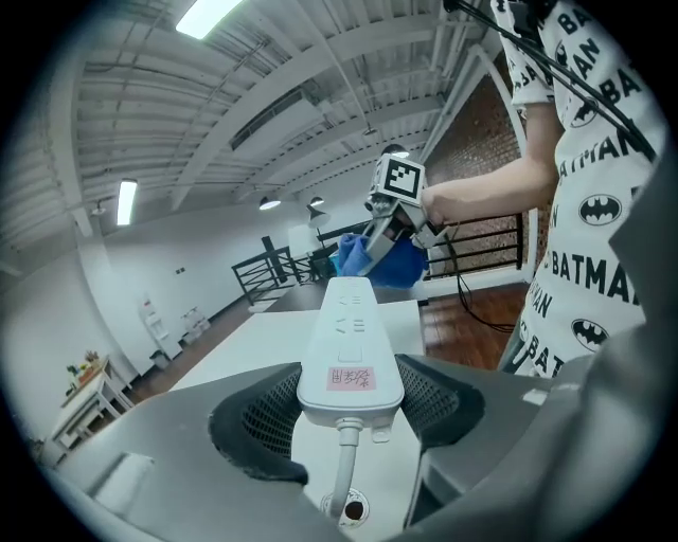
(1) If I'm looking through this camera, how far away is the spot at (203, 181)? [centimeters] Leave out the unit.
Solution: 255.0
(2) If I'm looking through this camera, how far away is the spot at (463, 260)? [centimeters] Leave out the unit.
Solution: 156.6
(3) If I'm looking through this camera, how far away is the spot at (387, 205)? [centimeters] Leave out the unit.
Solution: 22.5
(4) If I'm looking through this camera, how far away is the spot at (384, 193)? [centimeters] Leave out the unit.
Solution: 20.3
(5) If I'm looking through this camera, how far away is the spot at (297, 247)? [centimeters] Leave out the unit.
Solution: 93.0
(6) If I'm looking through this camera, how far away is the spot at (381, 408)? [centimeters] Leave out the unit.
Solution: 7.0
